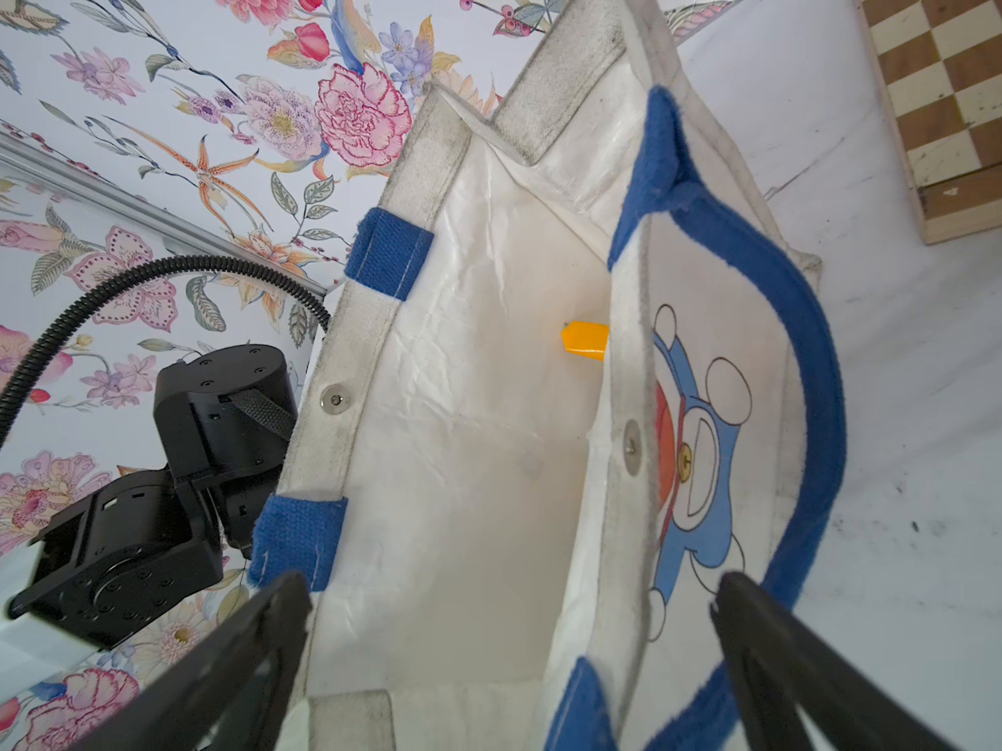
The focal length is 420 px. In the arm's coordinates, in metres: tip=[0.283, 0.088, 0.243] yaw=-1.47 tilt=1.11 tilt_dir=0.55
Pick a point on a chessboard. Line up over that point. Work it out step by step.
Chessboard: at (1001, 76)
Where the gripper would land: (593, 600)
Gap right in the picture ≈ 0.181 m
Gap up in the picture ≈ 0.237 m
Picture right, in the arm's axes = (cos(yaw), sin(yaw)) = (cos(-1.47), sin(-1.47)) = (0.101, -0.995)
Picture up, in the arm's axes = (-sin(yaw), cos(yaw)) = (0.995, 0.101)
Move = gap right * picture right + gap up * picture up = 0.181 * (0.101, -0.995) + 0.237 * (0.995, 0.101) = (0.254, -0.156) m
New position = tip + move = (0.283, 0.088) + (0.254, -0.156) = (0.537, -0.068) m
Distance to move = sqrt(0.254^2 + (-0.156)^2) = 0.298 m
Lined up before the move (within 0.02 m)? 0.298 >= 0.02, so no
